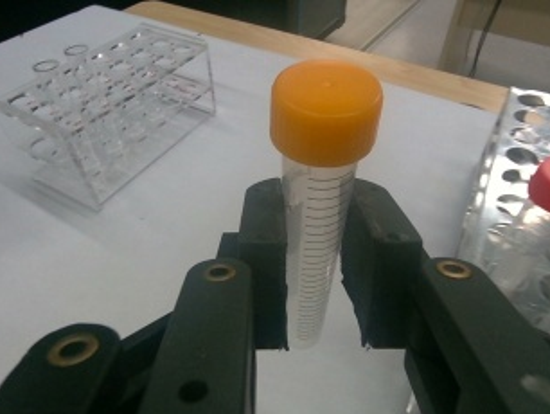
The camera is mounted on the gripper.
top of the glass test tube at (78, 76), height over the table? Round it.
7 cm
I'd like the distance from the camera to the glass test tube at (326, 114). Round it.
7 cm
